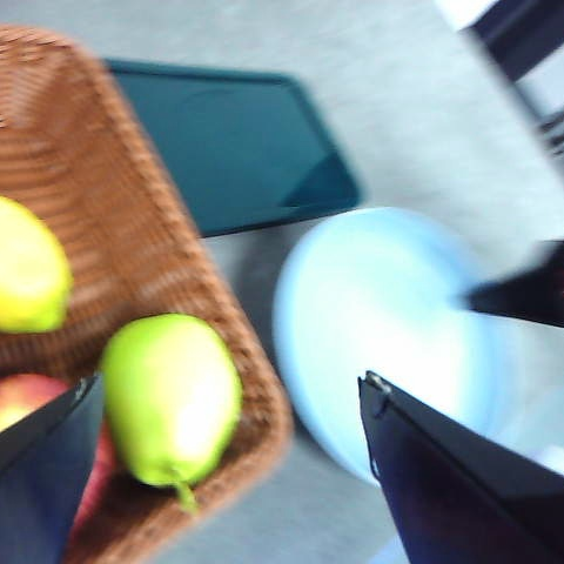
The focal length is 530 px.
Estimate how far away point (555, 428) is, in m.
0.55
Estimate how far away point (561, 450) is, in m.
0.54
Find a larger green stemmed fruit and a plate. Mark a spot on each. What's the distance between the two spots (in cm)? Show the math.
Larger green stemmed fruit: pixel (173, 390), depth: about 24.9 cm
Plate: pixel (374, 282), depth: about 49.3 cm
Difference across the image: about 16.6 cm
Depth difference = 49.3 - 24.9 = 24.4 cm
Distance = sqrt(difference across the image^2 + depth difference^2) = sqrt(16.6^2 + 24.4^2) = 29.5 cm
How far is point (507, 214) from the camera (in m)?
0.71
